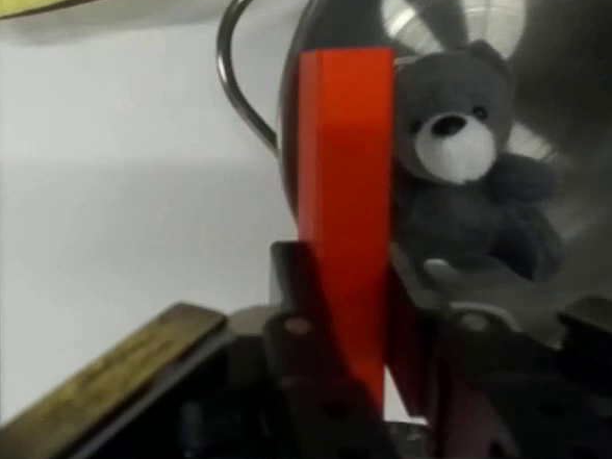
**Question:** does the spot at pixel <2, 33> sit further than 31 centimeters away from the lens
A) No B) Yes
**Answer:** A

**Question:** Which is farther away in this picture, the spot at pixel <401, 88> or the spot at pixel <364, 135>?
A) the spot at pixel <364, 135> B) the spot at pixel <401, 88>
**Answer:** B

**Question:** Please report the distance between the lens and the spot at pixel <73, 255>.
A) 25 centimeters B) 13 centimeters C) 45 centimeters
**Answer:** A

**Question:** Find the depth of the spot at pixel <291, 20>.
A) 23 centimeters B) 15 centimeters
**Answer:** A

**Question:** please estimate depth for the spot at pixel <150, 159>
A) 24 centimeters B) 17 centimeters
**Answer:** A

